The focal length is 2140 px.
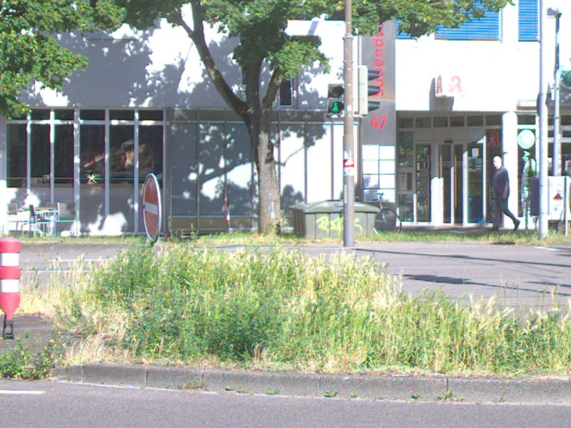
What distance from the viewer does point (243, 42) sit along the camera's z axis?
1999 inches

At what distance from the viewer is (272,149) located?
45.8 metres

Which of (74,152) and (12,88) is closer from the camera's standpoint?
(12,88)

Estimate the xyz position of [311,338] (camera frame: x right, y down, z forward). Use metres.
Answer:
(0.17, 0.81, 14.07)

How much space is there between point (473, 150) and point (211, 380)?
4198cm

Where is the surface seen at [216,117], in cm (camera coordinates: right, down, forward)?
(-163, -227, 5057)

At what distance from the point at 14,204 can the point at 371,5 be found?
35.9 ft

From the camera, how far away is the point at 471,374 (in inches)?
522

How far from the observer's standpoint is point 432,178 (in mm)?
55879

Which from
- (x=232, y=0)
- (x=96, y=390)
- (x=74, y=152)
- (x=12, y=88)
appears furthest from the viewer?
(x=74, y=152)

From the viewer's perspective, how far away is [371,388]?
13048 mm

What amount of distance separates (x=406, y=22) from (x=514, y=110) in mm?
3835

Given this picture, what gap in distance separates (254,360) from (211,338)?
0.46 m

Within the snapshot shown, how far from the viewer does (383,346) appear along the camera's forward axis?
13.9 metres

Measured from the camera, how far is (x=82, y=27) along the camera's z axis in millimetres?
45394

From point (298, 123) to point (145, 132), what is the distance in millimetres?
3703

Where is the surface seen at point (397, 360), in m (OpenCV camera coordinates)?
(0.72, 0.94, 13.85)

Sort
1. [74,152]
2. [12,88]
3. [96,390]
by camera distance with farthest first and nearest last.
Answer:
[74,152]
[12,88]
[96,390]

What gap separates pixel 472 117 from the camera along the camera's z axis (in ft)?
180

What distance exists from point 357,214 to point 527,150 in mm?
9683

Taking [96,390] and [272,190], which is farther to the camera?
[272,190]

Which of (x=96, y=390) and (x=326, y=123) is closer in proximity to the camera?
(x=96, y=390)

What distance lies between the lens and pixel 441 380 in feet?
43.0
